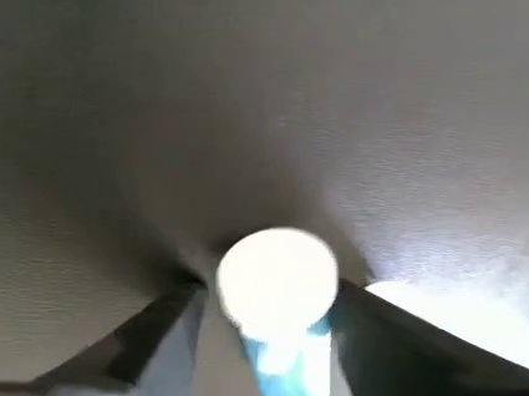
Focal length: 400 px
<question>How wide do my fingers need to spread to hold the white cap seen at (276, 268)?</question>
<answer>2.8 cm</answer>
